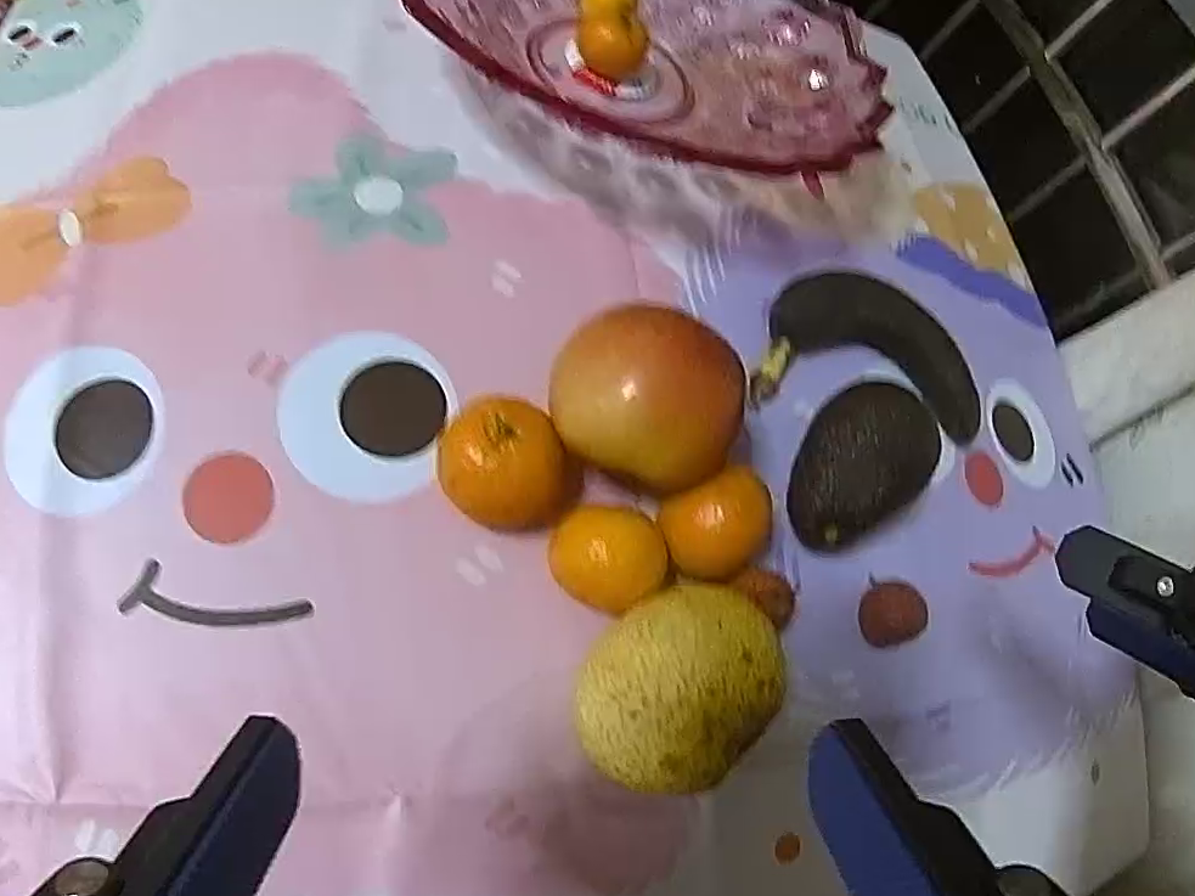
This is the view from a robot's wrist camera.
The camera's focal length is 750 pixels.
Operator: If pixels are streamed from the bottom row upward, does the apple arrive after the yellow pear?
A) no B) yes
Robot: B)
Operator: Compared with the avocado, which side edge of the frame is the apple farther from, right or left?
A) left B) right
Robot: B)
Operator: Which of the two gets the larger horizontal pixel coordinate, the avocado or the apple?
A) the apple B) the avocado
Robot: B)
